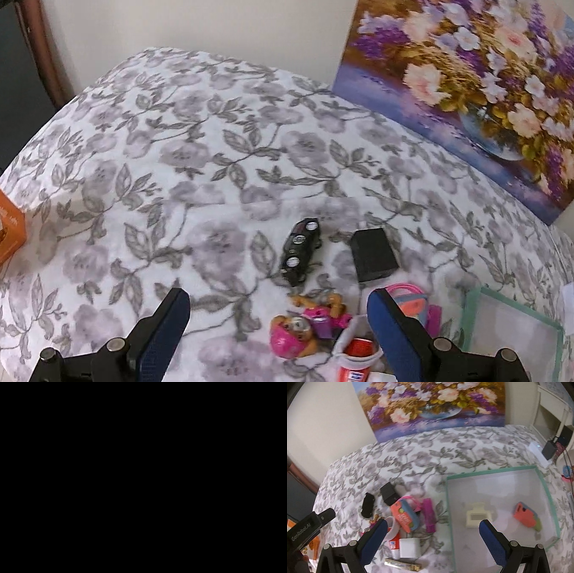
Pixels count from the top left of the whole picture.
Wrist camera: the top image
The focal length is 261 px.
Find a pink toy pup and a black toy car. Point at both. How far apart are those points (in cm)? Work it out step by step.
Pink toy pup: pixel (303, 327), depth ≈ 21.4 cm
Black toy car: pixel (301, 251), depth ≈ 25.0 cm
Offset across the image ≈ 6.4 cm
Depth offset = 25.0 - 21.4 = 3.6 cm
Total distance = √(offset across the image² + depth offset²) = √(6.4² + 3.6²) = 7.3 cm
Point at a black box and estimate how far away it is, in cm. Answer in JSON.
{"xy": [373, 254], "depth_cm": 25.8}
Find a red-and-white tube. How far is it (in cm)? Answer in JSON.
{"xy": [351, 376], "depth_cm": 20.5}
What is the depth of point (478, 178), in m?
0.376
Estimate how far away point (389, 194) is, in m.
0.332
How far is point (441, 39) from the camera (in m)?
0.271
